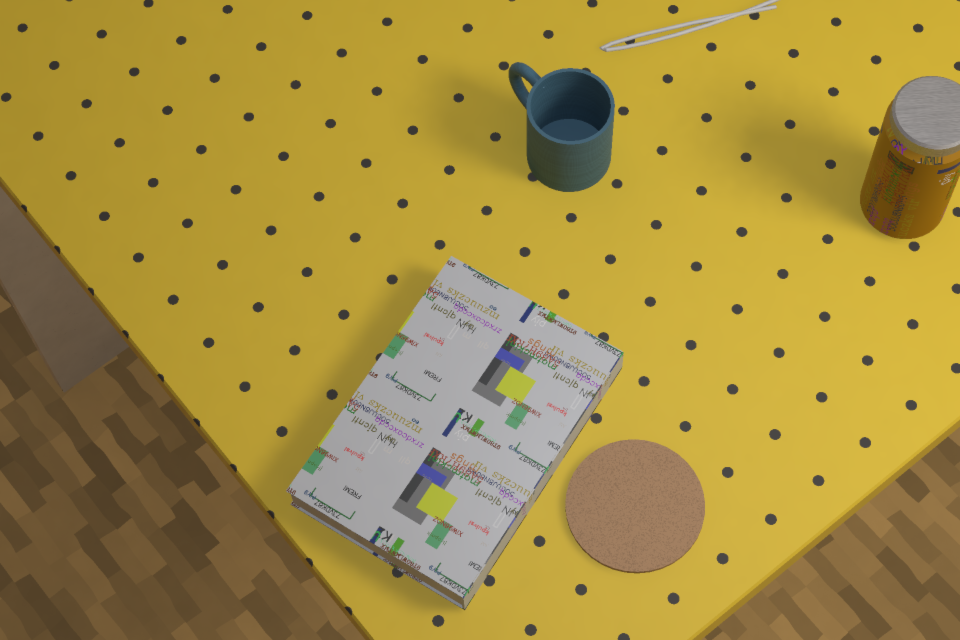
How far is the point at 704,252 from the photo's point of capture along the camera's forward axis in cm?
154.2

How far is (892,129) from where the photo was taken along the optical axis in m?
1.43

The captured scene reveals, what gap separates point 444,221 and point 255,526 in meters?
0.84

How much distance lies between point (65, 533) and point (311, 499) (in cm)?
95.4

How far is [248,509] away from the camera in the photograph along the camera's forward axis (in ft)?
7.60

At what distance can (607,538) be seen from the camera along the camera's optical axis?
1443 millimetres

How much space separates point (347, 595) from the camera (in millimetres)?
1434

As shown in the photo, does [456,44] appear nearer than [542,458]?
No

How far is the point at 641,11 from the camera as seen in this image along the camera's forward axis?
5.362 feet

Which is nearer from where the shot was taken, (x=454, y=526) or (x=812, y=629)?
(x=454, y=526)

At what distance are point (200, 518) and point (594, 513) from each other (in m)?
0.96

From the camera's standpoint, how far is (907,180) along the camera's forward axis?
1.46 meters

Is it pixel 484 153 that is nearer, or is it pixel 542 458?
pixel 542 458

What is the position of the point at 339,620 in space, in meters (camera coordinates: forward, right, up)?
(2.258, -0.159, -0.341)

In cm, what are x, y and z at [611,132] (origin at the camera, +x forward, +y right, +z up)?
(152.5, 10.1, 14.4)

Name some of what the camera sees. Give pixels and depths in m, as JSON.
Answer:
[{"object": "book", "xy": [456, 431], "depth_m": 1.452}, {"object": "jar", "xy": [914, 159], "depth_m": 1.430}]

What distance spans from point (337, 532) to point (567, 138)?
0.37 meters

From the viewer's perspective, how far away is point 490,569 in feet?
4.71
